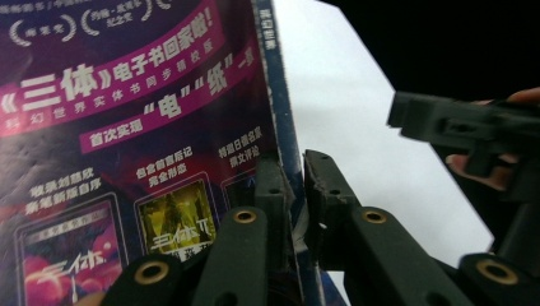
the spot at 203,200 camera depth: 18.4 cm
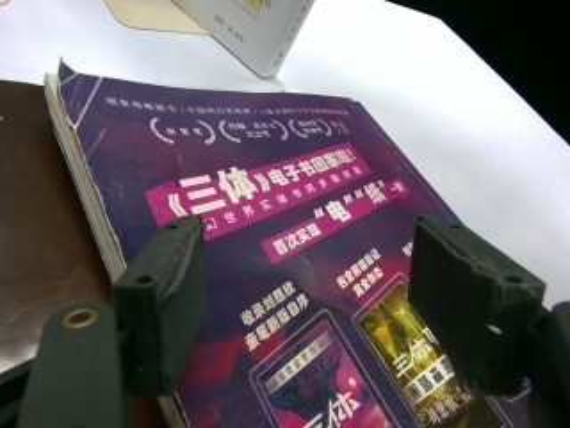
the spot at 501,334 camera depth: 7.2 cm
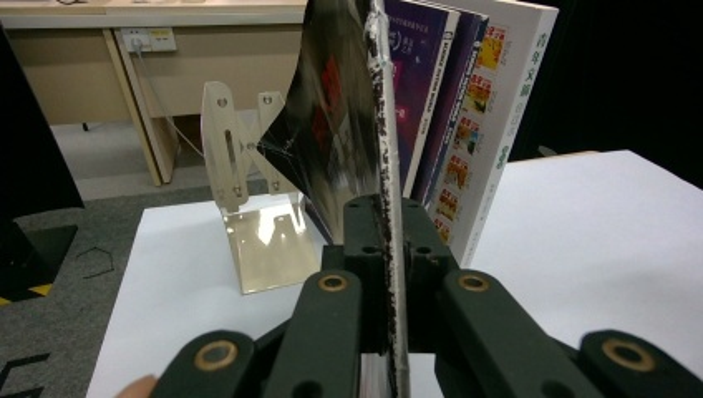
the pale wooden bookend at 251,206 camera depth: 47.7 cm
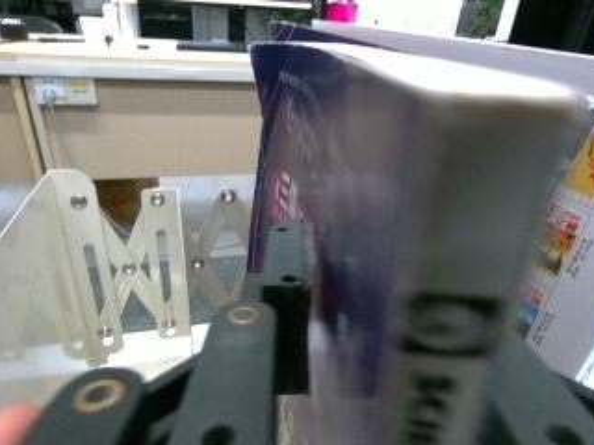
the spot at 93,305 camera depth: 29.5 cm
